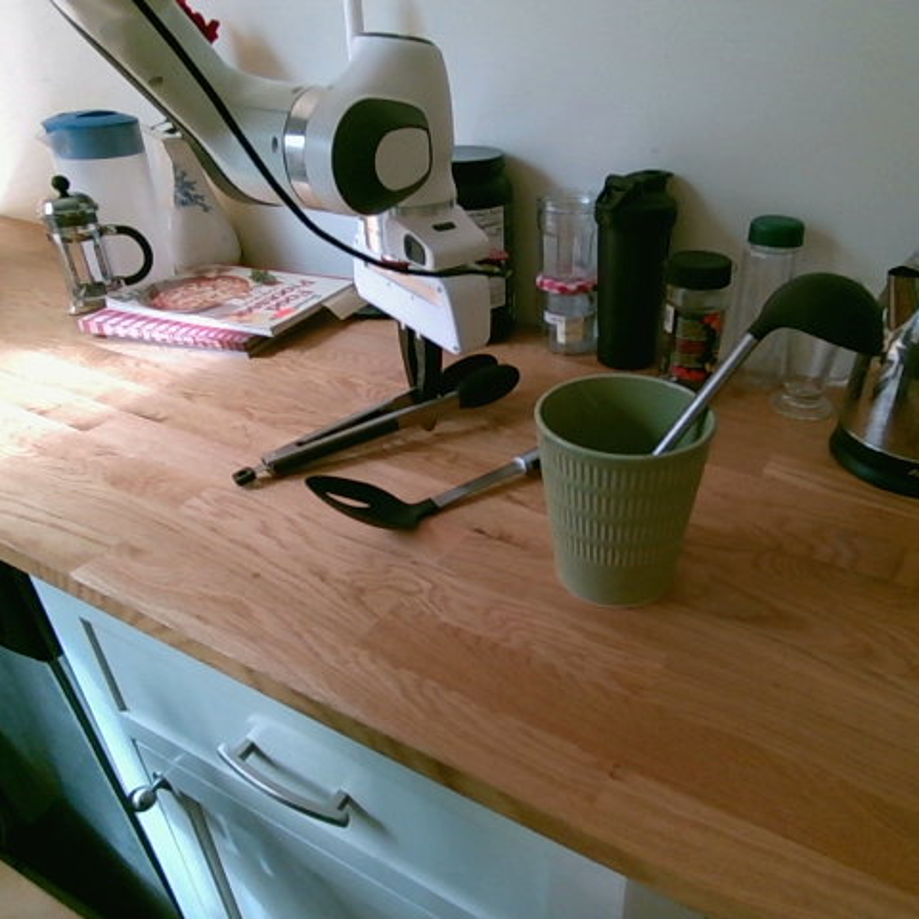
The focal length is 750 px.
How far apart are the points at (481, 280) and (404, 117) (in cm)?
15.0
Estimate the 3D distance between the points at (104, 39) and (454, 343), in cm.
32.7
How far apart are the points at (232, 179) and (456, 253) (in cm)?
18.7
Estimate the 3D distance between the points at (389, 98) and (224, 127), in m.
0.129
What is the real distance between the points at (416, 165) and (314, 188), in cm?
8.3
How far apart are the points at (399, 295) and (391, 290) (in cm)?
1.5
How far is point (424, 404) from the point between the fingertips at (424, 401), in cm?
1.5
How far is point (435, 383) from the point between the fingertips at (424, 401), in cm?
3.2
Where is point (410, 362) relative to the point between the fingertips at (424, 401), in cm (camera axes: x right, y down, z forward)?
-1.0, -3.8, -2.8
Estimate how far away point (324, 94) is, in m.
0.554
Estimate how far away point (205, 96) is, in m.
0.558
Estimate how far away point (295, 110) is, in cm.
55.4
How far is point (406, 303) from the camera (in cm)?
72.5
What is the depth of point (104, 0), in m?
0.398
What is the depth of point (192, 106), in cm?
55.1
